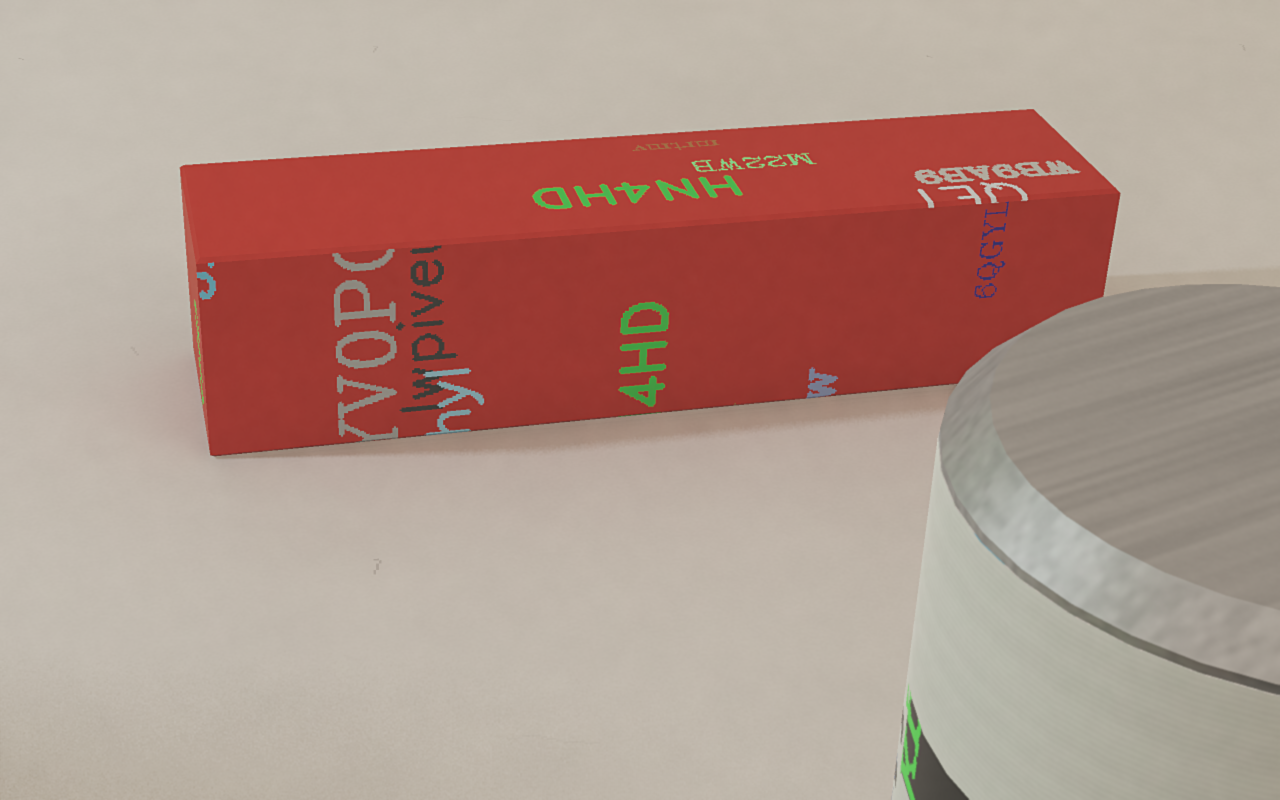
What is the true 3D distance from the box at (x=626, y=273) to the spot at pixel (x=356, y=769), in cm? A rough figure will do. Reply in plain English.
distance from the box at (x=626, y=273) to the spot at pixel (x=356, y=769) is roughly 12 cm

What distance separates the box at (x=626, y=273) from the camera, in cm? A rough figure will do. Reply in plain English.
The depth of the box at (x=626, y=273) is 41 cm.

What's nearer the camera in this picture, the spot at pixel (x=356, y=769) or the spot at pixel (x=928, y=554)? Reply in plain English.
Measured from the camera, the closer of the spot at pixel (x=356, y=769) and the spot at pixel (x=928, y=554) is the spot at pixel (x=928, y=554).

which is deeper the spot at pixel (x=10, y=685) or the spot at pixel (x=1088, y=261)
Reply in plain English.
For the spot at pixel (x=10, y=685) versus the spot at pixel (x=1088, y=261), the deeper object is the spot at pixel (x=1088, y=261).

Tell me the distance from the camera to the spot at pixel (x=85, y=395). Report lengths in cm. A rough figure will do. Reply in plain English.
Looking through the camera, the spot at pixel (x=85, y=395) is about 42 cm away.

